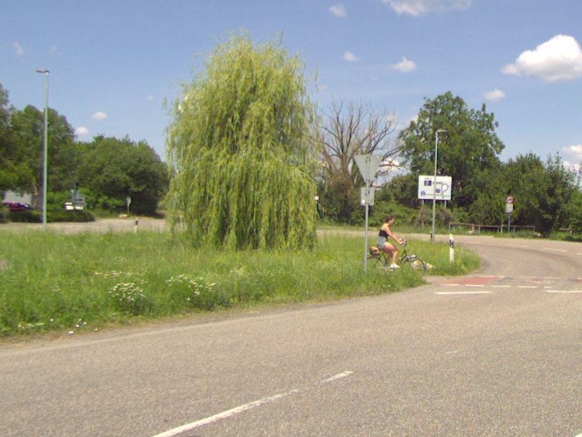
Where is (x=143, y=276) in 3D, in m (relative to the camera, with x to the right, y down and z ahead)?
(-2.56, 0.98, 11.40)

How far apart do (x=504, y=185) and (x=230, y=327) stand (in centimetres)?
6135

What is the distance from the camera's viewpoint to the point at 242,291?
11.9 m

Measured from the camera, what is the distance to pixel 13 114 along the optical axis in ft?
166

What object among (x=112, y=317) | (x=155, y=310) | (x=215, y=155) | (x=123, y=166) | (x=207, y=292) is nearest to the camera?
(x=112, y=317)

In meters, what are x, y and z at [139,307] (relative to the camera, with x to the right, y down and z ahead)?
(-2.34, 1.33, 10.04)

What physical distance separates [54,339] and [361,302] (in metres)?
5.79

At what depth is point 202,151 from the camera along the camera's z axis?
1084 inches

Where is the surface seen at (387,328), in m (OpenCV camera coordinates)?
(1.39, 1.52, 8.95)

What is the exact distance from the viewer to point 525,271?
20450mm

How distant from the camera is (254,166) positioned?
85.3ft

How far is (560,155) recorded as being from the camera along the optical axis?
4631 centimetres

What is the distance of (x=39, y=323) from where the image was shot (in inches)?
347

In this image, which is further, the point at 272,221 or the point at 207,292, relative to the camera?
the point at 272,221

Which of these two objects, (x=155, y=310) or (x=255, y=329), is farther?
(x=155, y=310)

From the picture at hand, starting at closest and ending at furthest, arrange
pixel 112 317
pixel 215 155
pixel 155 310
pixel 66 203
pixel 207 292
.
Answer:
1. pixel 112 317
2. pixel 155 310
3. pixel 207 292
4. pixel 215 155
5. pixel 66 203

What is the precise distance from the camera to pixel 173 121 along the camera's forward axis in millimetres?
28954

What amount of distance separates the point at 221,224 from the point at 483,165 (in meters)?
51.0

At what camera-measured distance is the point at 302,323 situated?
31.6 feet

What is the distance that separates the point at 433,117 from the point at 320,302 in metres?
61.1

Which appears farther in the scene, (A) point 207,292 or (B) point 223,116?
(B) point 223,116

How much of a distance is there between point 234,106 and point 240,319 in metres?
18.7

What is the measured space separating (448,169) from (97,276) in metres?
61.7
